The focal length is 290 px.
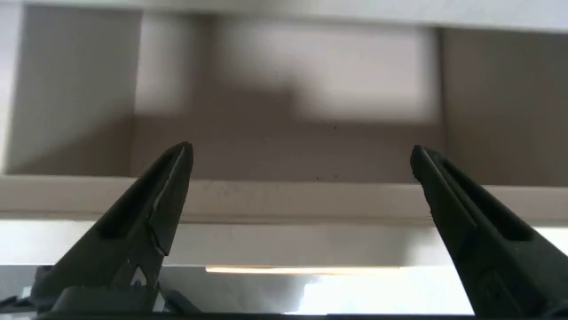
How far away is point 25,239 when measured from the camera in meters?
0.128

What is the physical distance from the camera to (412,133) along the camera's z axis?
1.058 feet

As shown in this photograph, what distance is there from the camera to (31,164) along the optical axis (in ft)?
0.561

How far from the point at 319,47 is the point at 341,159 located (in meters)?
0.129

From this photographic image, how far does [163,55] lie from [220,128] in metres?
0.101

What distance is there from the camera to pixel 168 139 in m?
0.277

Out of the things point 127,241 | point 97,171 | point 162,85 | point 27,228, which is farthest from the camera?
point 162,85

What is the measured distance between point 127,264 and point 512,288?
0.098 meters

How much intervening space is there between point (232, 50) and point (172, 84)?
0.243 ft

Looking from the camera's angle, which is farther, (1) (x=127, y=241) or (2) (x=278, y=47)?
(2) (x=278, y=47)

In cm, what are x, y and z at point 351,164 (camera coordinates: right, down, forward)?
(7.1, 0.4, 30.8)

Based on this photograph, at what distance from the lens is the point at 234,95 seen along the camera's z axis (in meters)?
0.314

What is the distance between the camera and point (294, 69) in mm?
323

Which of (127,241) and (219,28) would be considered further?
(219,28)

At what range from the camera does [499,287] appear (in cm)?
8.0

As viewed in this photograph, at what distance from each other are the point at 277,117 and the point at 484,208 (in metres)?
0.239

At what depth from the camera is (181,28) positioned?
0.314 metres

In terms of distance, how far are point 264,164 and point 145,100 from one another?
13.7 cm

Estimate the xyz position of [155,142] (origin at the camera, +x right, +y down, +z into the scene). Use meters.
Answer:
(-0.121, -0.016, 0.276)

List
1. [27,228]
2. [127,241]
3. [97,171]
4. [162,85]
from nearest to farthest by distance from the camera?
[127,241], [27,228], [97,171], [162,85]

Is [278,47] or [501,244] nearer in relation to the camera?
[501,244]

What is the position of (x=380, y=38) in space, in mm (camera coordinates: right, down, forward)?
(111, -139, 334)

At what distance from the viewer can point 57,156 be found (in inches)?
7.35
